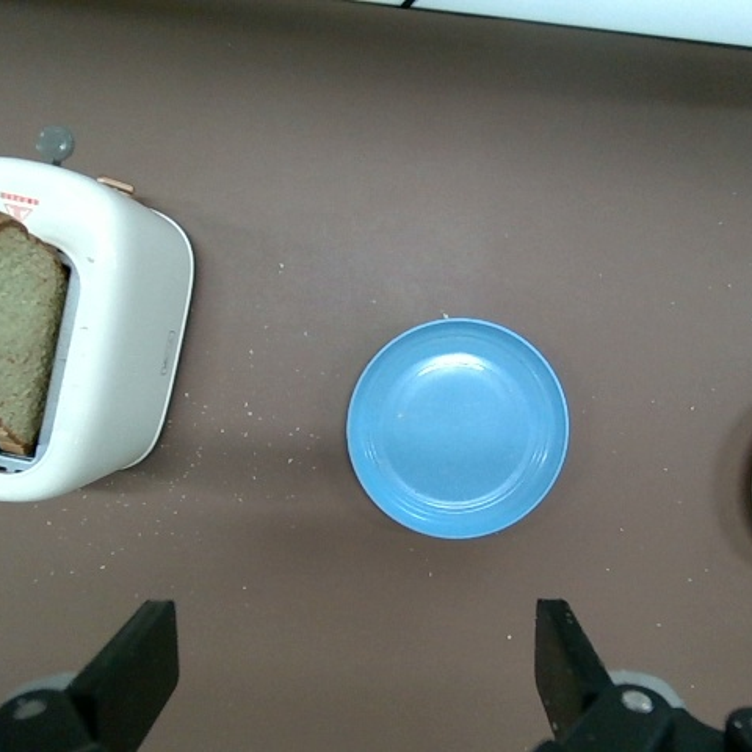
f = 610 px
[request] If this image were projected onto a see-through screen, is the white toaster on the right or left for viewers behind the screen?
[reply] right
[request] When the gripper slides sideways to push the white toaster, which side of the gripper trails, right or left, from the camera's view?
[reply] right
